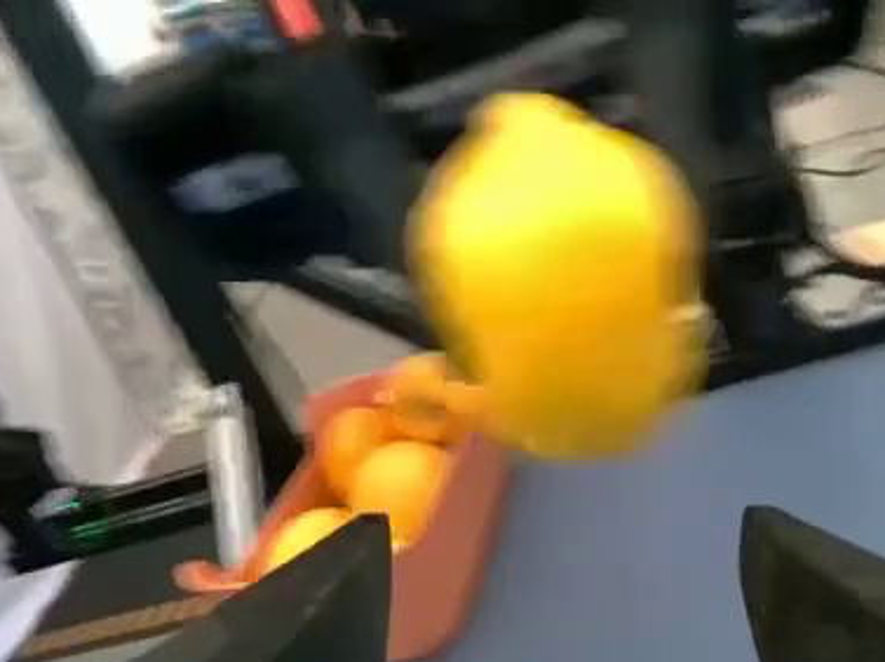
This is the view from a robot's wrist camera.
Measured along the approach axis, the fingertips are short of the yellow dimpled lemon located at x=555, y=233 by 0.028 m.
